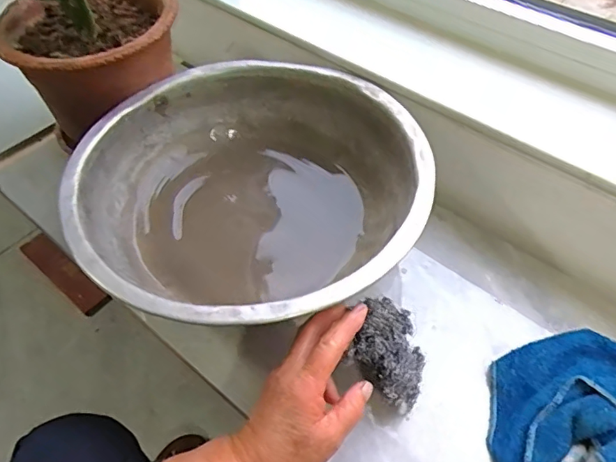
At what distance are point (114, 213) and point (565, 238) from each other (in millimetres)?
504

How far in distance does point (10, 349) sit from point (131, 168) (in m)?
0.755

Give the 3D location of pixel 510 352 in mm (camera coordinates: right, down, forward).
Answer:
(188, 113, 477)

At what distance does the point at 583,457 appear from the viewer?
1.358 feet

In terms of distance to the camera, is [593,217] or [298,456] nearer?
[298,456]

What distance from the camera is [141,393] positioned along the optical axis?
0.978m

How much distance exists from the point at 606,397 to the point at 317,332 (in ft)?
0.793

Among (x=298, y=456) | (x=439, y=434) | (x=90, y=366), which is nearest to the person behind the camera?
(x=298, y=456)

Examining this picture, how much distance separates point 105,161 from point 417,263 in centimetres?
37.6

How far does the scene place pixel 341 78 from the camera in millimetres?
601

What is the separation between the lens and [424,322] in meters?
0.518

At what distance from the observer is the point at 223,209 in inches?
23.72

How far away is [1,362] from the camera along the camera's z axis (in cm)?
110.6

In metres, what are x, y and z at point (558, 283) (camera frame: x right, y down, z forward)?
(0.267, 0.056, 0.553)

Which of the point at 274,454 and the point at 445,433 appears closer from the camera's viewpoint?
the point at 274,454

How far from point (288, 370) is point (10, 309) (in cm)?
104.3

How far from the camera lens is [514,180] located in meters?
0.571

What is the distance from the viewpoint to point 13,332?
3.768 feet

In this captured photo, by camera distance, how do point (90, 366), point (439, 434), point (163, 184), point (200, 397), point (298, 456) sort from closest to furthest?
1. point (298, 456)
2. point (439, 434)
3. point (163, 184)
4. point (200, 397)
5. point (90, 366)

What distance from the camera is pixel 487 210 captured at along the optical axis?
59.4cm

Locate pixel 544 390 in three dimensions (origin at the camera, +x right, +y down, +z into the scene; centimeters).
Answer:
(20.2, 13.6, 44.1)

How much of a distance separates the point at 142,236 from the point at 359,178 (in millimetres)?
268

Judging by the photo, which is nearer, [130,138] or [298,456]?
[298,456]
